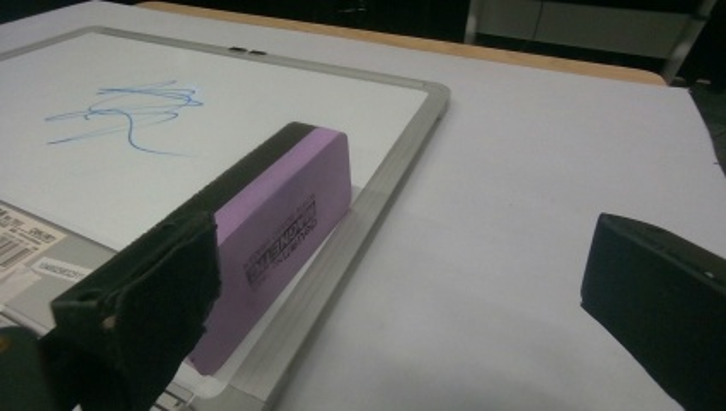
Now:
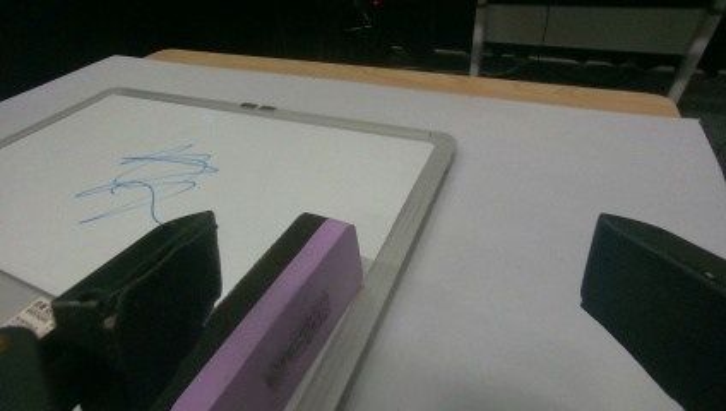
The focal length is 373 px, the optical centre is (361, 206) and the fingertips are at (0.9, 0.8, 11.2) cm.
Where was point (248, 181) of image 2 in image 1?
[234, 115]
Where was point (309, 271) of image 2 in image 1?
[298, 167]
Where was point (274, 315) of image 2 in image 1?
[259, 203]
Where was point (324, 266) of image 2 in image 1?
[314, 165]
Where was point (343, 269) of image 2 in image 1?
[332, 181]
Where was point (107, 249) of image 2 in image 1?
[77, 167]
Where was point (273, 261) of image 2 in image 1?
[259, 157]
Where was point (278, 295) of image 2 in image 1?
[264, 185]
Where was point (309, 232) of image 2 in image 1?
[298, 136]
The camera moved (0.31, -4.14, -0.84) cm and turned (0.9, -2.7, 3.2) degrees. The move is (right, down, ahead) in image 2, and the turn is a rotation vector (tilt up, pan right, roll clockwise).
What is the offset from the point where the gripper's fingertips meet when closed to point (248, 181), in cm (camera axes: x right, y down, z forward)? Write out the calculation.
In image 1: (234, 115)
Lens distortion: small
With the camera's turn undone = (234, 115) rotated by (-0.9, 2.7, -3.2) degrees = (249, 129)
Shift in y = 129 - 181 = -52 px
Pixels from centre = 129 - 206 = -77 px
Depth = (focal length × move down - pixels from centre × move ahead) / shift = (373 × (-4.14) - (-77) × (-0.84)) / (-52) = (-1544.22 - 64.68) / (-52) = -1608.9 / (-52) = 30.9 cm
Right of the camera = (x - centre x) × depth / focal length = (248 - 361) × 30.9 / 373 = -9.4 cm
Down from the camera = (y - centre y) × depth / focal length = (181 - 206) × 30.9 / 373 = -2.1 cm
From the fingertips = (right, down, depth) - fingertips = (-9.4, -2.1, 30.9) - (0.9, 0.8, 11.2) = (-10.3, -2.9, 19.7) cm
If I closed now, would that point be between the fingertips? no
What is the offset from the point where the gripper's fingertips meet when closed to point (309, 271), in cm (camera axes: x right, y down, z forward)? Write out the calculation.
In image 1: (298, 167)
Lens distortion: small
With the camera's turn undone = (298, 167) rotated by (-0.9, 2.7, -3.2) degrees = (314, 176)
Shift in y = 176 - 271 = -95 px
Pixels from centre = 176 - 206 = -30 px
Depth = (focal length × move down - pixels from centre × move ahead) / shift = (373 × (-4.14) - (-30) × (-0.84)) / (-95) = (-1544.22 - 25.2) / (-95) = -1569.42 / (-95) = 16.5 cm
Right of the camera = (x - centre x) × depth / focal length = (309 - 361) × 16.5 / 373 = -2.3 cm
Down from the camera = (y - centre y) × depth / focal length = (271 - 206) × 16.5 / 373 = 2.9 cm
From the fingertips = (right, down, depth) - fingertips = (-2.3, 2.9, 16.5) - (0.9, 0.8, 11.2) = (-3.2, 2.1, 5.3) cm
If I closed now, would that point be between the fingertips? no
